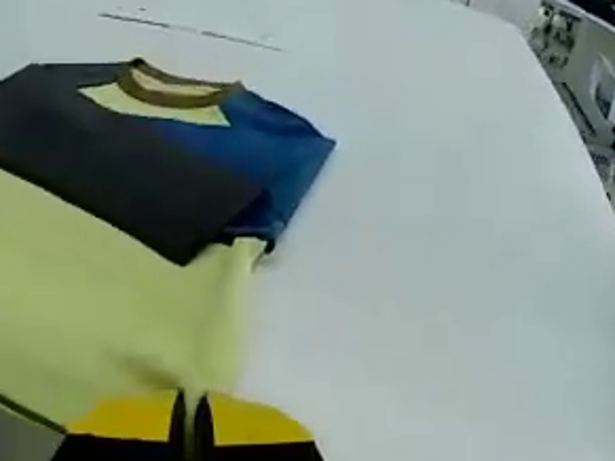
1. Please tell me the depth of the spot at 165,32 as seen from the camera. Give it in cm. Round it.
53 centimetres
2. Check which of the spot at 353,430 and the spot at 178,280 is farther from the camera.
the spot at 178,280
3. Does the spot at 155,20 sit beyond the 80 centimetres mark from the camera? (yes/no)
no
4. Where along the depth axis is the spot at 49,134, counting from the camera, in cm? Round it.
32 centimetres
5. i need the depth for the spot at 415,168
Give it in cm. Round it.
40 centimetres
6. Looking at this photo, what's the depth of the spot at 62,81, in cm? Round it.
39 centimetres
